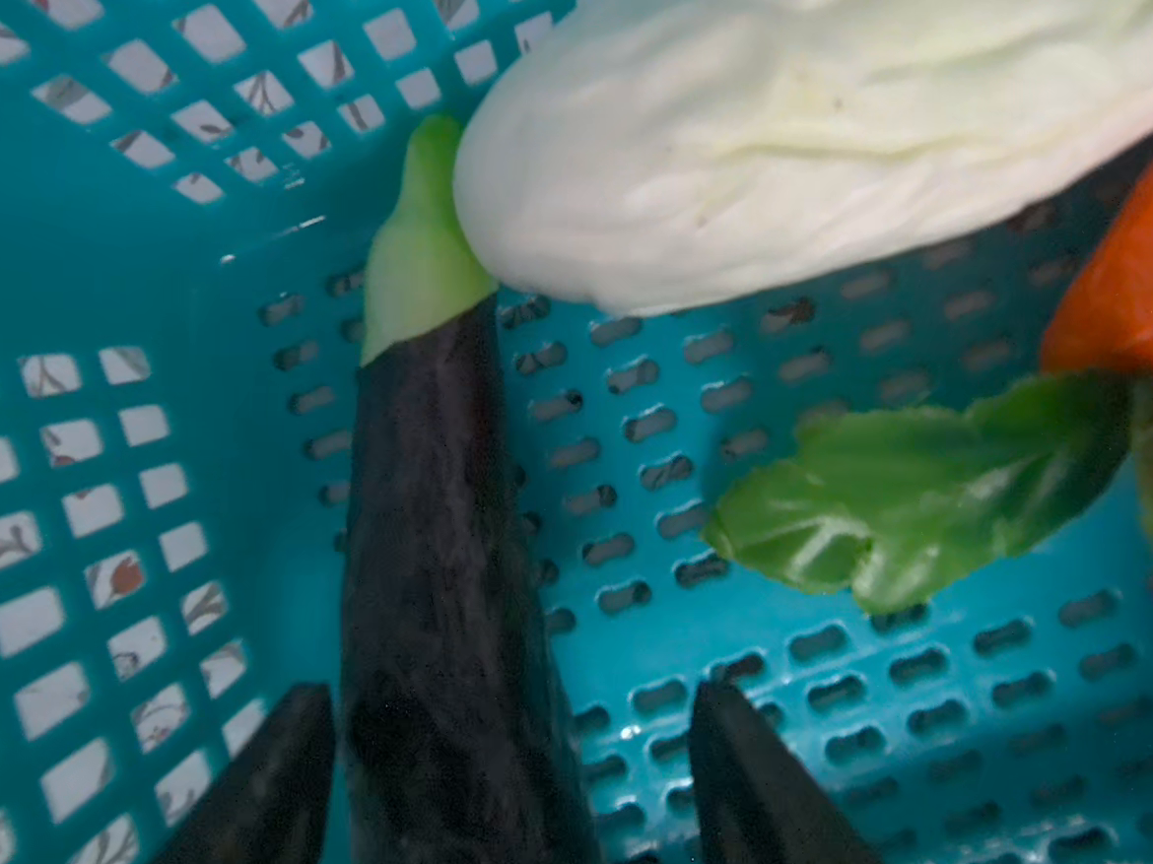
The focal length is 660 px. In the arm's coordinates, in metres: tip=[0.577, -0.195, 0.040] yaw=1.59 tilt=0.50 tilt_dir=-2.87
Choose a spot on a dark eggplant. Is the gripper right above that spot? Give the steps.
Dark eggplant: at (430, 522)
Where the gripper would land: (506, 722)
Gap right in the image ≈ -0.010 m
Gap up in the image ≈ 0.026 m
Image right, in the arm's axes = (cos(yaw), sin(yaw)) = (cos(1.59), sin(1.59)) = (-0.019, 1.000)
Image up, in the arm's axes = (-sin(yaw), cos(yaw)) = (-1.000, -0.019)
Move = gap right × image right + gap up × image up = -0.010 × (-0.019, 1.000) + 0.026 × (-1.000, -0.019) = (-0.026, -0.010) m
Target = tip + move = (0.577, -0.195) + (-0.026, -0.010) = (0.551, -0.205) m
Length of the move = √((-0.026)² + (-0.010)²) = 0.028 m
Lined up (within 0.02 m)? 0.028 ≥ 0.02, so no
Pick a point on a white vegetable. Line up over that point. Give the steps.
White vegetable: at (952, 33)
Where the gripper would land: (506, 722)
Gap right in the image ≈ 0.057 m
Gap up in the image ≈ 0.085 m
Image right, in the arm's axes = (cos(yaw), sin(yaw)) = (cos(1.59), sin(1.59)) = (-0.019, 1.000)
Image up, in the arm's axes = (-sin(yaw), cos(yaw)) = (-1.000, -0.019)
Move = gap right × image right + gap up × image up = 0.057 × (-0.019, 1.000) + 0.085 × (-1.000, -0.019) = (-0.086, 0.055) m
Target = tip + move = (0.577, -0.195) + (-0.086, 0.055) = (0.491, -0.140) m
Length of the move = √((-0.086)² + 0.055²) = 0.102 m
Lined up before the move (within 0.02 m)? 0.102 ≥ 0.02, so no
